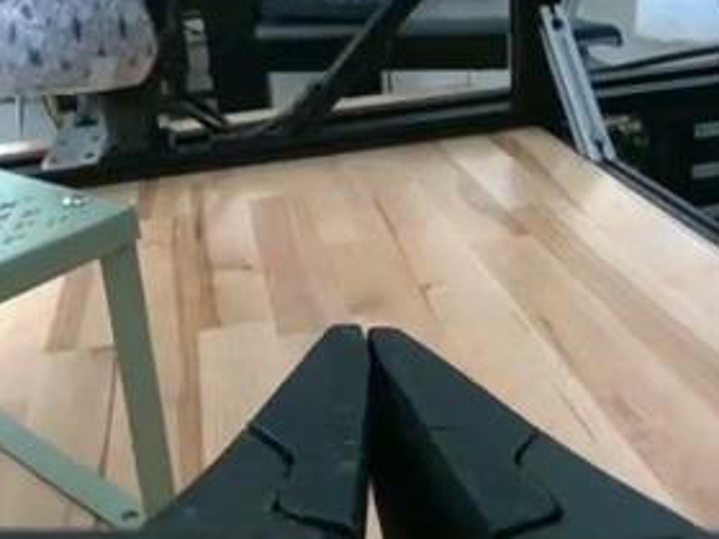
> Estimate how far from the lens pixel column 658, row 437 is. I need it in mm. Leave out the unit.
366
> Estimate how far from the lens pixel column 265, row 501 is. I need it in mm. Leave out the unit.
63
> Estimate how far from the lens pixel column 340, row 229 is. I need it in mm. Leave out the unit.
584
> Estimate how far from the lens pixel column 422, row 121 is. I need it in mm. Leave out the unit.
738
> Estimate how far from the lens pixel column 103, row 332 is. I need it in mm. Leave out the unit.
477
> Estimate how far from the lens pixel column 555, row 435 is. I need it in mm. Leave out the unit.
371
